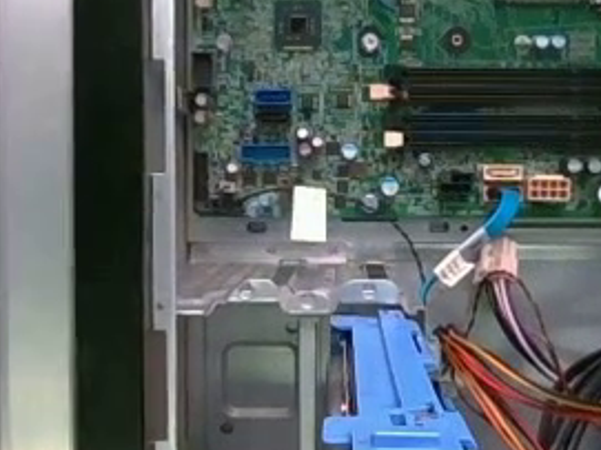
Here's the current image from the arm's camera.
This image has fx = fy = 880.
[request] Need depth of the spot at pixel (94,196) from the camera. Answer in a sentence.
[reply] I'd estimate 245 millimeters.
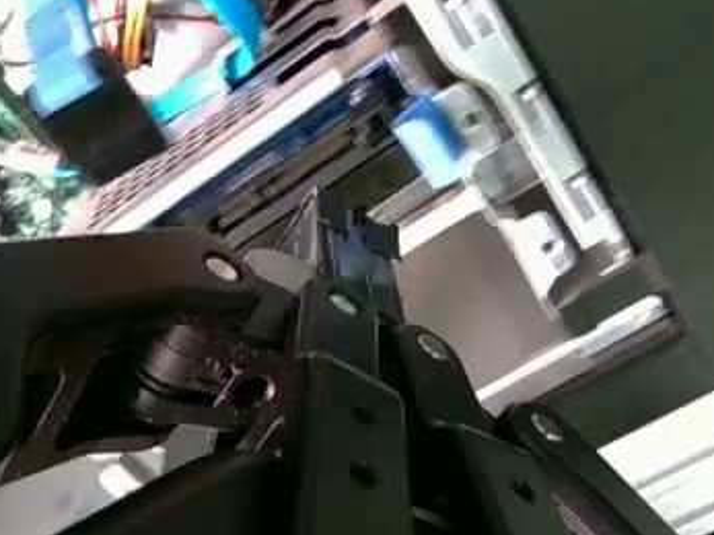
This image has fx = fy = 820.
[request] Need depth of the spot at pixel (486,307) from the camera. Answer in a sentence.
[reply] I'd estimate 252 millimeters.
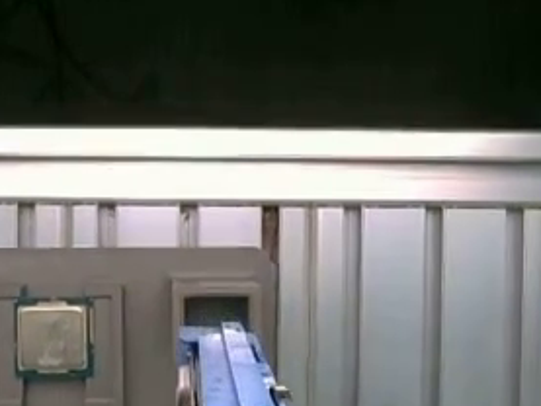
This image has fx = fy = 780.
[request] Need depth of the processor chip at (55,338) from the camera. Answer in a sentence.
[reply] I'd estimate 349 millimeters.
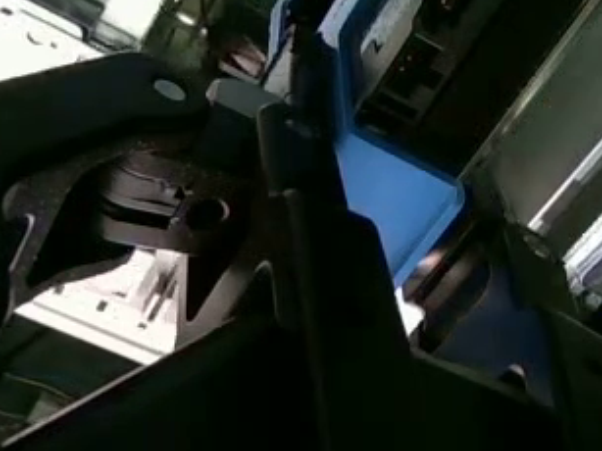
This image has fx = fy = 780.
[request] Need depth of the spot at pixel (332,365) from the camera. Answer in a sentence.
[reply] I'd estimate 76 millimeters.
